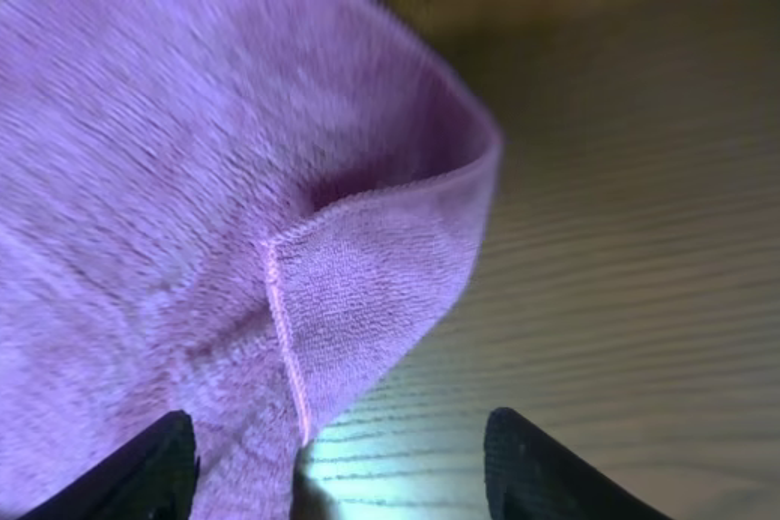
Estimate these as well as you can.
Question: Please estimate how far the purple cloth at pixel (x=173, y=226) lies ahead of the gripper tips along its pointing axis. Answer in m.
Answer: 0.110

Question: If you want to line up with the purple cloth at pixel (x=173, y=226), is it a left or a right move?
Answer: left

